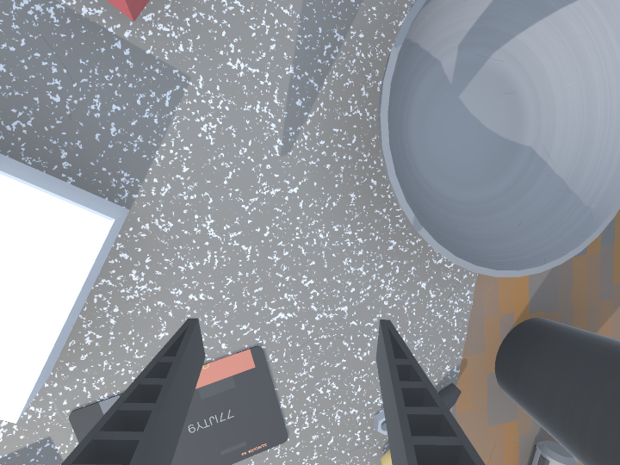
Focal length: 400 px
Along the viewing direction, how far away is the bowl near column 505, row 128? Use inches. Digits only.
8.0
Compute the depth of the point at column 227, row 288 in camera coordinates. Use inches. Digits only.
7.1
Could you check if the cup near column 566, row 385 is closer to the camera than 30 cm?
Yep.
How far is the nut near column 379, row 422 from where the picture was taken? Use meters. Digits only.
0.208
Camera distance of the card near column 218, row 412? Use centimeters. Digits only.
18.8
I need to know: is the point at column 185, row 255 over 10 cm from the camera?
Yep.
